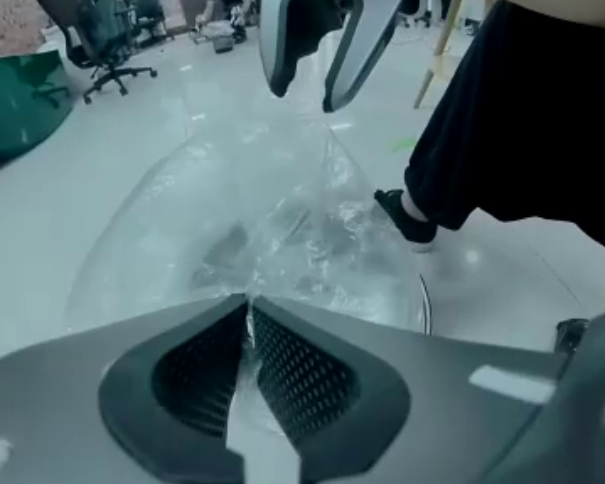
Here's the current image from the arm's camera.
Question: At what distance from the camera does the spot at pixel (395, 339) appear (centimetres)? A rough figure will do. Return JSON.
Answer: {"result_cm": 8}

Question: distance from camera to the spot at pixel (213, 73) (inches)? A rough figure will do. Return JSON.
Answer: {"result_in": 59}

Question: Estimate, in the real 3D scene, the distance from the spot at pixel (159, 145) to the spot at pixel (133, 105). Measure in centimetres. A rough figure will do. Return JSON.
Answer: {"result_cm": 69}

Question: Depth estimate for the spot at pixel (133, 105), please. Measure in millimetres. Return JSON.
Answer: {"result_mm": 1224}

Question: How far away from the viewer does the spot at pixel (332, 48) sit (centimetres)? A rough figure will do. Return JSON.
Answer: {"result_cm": 181}

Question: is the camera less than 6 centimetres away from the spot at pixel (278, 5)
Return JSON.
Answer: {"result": false}

